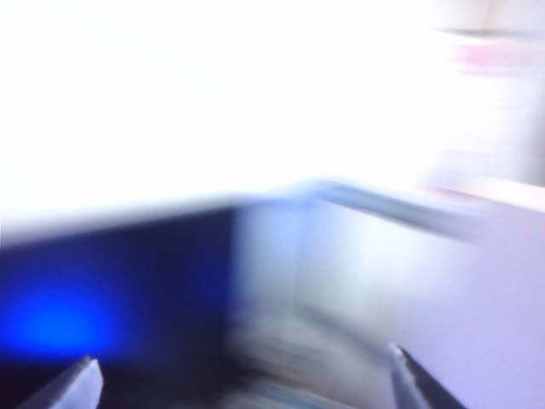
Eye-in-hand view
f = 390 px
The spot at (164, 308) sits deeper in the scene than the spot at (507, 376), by 69 mm.
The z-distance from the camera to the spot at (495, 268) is 402 mm.
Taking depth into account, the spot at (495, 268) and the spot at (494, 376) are 119 mm apart.
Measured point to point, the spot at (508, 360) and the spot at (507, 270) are 96 mm apart.
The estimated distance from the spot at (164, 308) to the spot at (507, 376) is 388 mm.
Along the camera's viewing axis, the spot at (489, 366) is 419 mm out.
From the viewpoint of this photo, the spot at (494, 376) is 416 mm away.
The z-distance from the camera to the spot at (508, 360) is 403 mm.
